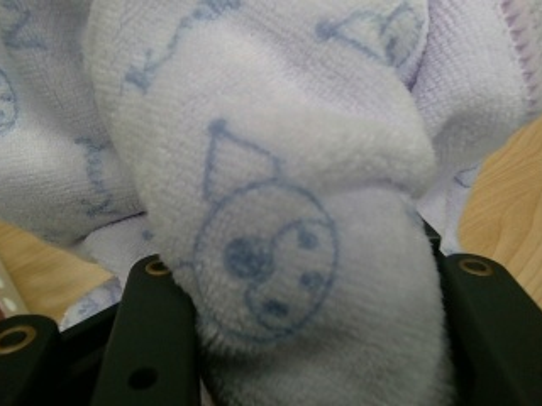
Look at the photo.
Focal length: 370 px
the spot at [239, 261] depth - 7 centimeters
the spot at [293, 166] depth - 6 centimeters
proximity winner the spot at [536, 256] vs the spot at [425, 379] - the spot at [425, 379]
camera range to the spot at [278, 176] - 6 centimeters
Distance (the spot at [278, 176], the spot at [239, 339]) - 3 centimeters
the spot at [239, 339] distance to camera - 7 centimeters
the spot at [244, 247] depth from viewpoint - 7 centimeters
